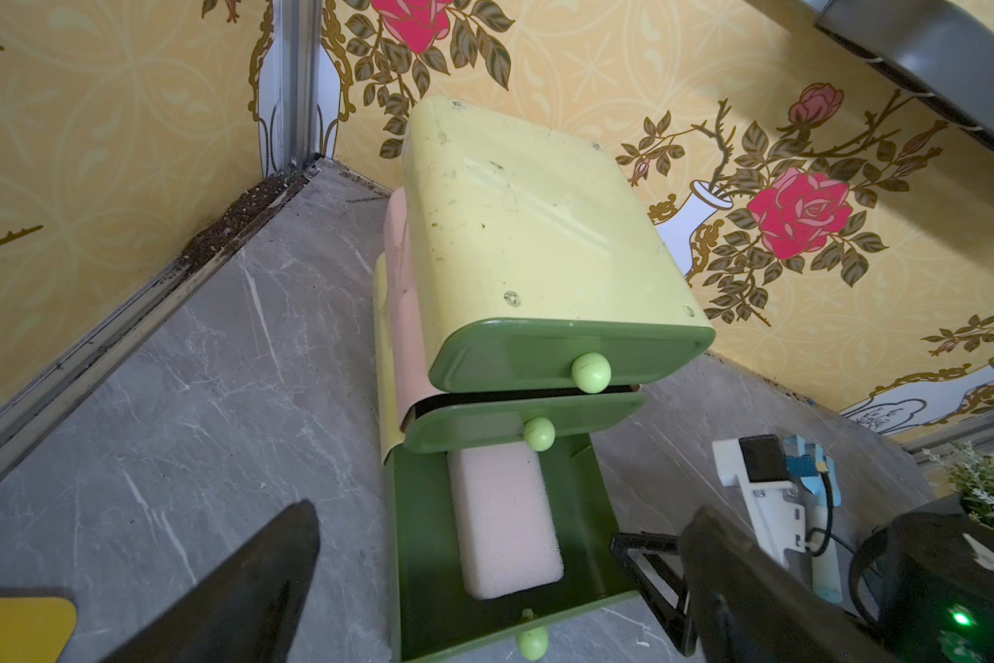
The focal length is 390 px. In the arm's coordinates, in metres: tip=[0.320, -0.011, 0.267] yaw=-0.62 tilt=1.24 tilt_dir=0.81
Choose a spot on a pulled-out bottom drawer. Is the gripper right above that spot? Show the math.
Pulled-out bottom drawer: pixel (442, 623)
Spot straight below the gripper: (352, 629)
Error right in the picture ≈ 0.065 m
Error up in the picture ≈ 0.005 m
Picture right, in the arm's axes = (cos(yaw), sin(yaw)) = (cos(-0.62), sin(-0.62)) = (0.814, -0.581)
Picture up, in the arm's axes = (-sin(yaw), cos(yaw)) = (0.581, 0.814)
Move = error right × picture right + error up × picture up = 0.065 × (0.814, -0.581) + 0.005 × (0.581, 0.814) = (0.056, -0.034) m
New position = tip + move = (0.320, -0.011) + (0.056, -0.034) = (0.376, -0.045) m
Length of the move = √(0.056² + (-0.034)²) = 0.066 m
Lined up (within 0.02 m)? 0.066 ≥ 0.02, so no
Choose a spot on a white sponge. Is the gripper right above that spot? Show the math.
White sponge: pixel (511, 558)
Spot straight below the gripper: (352, 629)
Error right in the picture ≈ 0.100 m
Error up in the picture ≈ 0.038 m
Picture right, in the arm's axes = (cos(yaw), sin(yaw)) = (cos(-0.62), sin(-0.62)) = (0.814, -0.581)
Picture up, in the arm's axes = (-sin(yaw), cos(yaw)) = (0.581, 0.814)
Move = error right × picture right + error up × picture up = 0.100 × (0.814, -0.581) + 0.038 × (0.581, 0.814) = (0.103, -0.027) m
New position = tip + move = (0.320, -0.011) + (0.103, -0.027) = (0.423, -0.038) m
Length of the move = √(0.103² + (-0.027)²) = 0.106 m
Lined up (within 0.02 m)? 0.106 ≥ 0.02, so no
